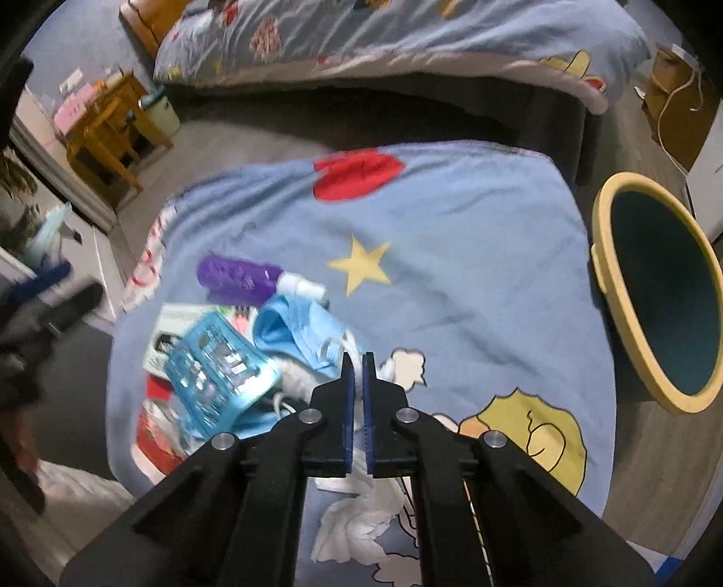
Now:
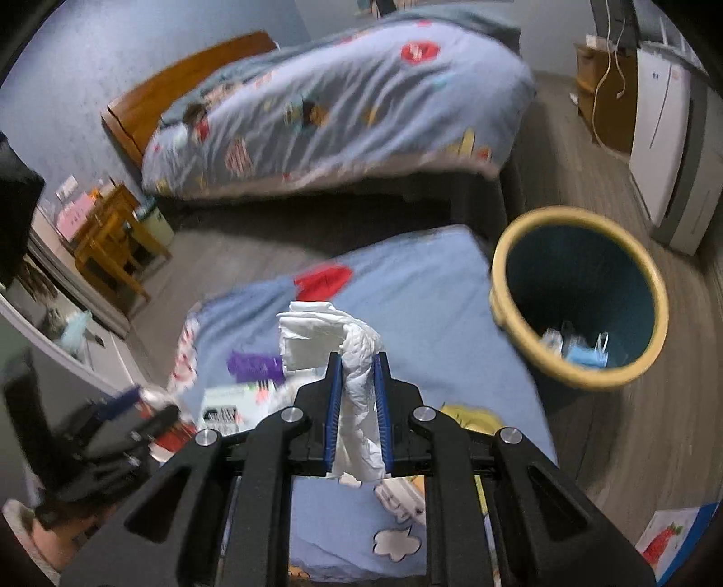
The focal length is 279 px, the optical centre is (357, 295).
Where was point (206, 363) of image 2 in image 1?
[173, 265]
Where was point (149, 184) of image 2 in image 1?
[161, 72]
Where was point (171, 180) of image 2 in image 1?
[185, 67]
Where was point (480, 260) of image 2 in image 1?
[572, 202]
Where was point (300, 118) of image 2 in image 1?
[353, 1]
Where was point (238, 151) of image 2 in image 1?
[267, 32]
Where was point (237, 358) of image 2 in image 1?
[211, 264]
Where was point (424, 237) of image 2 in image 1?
[503, 150]
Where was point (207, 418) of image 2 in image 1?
[159, 348]
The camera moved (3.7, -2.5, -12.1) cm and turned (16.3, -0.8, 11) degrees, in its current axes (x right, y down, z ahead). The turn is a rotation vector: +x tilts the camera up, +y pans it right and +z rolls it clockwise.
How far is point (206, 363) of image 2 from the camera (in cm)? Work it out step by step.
Match in image 1: (173, 265)
Lens distortion: too large to triangulate
Estimated depth ≈ 38.6 cm
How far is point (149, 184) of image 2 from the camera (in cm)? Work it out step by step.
Match in image 1: (161, 72)
Lens distortion: too large to triangulate
Estimated depth ≈ 123.4 cm
